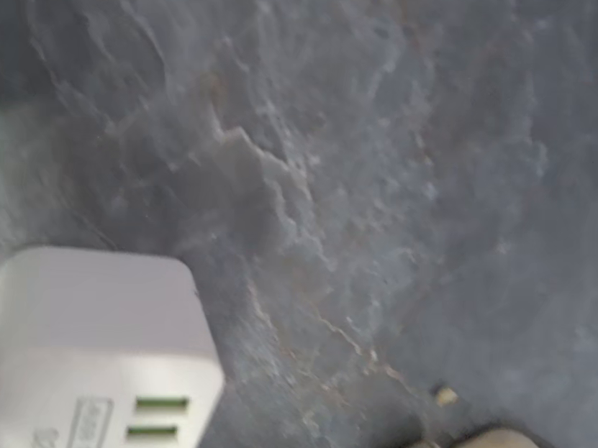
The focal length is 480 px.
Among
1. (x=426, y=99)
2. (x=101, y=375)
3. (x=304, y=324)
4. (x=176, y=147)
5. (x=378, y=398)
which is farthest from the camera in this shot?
(x=378, y=398)

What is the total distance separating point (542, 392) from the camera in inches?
9.48

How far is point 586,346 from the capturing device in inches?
9.12

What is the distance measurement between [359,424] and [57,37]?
0.173m

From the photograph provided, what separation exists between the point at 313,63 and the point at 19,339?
0.262ft

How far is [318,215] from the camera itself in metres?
0.134

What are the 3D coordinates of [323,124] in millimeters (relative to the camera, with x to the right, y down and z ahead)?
(4, -21, 119)

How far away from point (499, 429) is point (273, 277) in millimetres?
155

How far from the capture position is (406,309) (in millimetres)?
172

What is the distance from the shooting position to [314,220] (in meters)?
0.134

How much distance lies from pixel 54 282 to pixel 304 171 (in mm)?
64

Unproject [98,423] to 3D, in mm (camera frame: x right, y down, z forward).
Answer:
(-40, 38, 90)

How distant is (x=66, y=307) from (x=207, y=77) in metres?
0.053

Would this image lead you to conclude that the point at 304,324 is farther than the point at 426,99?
Yes

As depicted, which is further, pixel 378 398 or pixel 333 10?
pixel 378 398

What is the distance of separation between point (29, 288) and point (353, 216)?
8.5 cm

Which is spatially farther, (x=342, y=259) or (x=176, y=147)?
(x=342, y=259)

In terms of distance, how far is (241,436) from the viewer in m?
0.177

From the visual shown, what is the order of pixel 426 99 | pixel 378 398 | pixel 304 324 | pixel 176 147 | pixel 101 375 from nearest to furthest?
pixel 101 375 < pixel 176 147 < pixel 426 99 < pixel 304 324 < pixel 378 398

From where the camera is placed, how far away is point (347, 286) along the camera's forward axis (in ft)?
0.506

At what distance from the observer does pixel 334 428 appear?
0.647 ft

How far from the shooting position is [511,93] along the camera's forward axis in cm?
13.9

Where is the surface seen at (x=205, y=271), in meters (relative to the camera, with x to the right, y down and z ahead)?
(-0.025, 0.012, 0.128)
